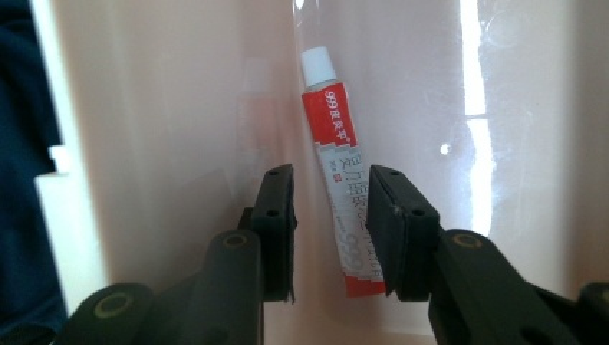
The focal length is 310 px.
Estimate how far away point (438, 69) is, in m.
0.15
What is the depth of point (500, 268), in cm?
6.1
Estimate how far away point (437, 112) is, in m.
0.15
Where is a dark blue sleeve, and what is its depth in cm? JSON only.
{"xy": [30, 295], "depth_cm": 26.2}
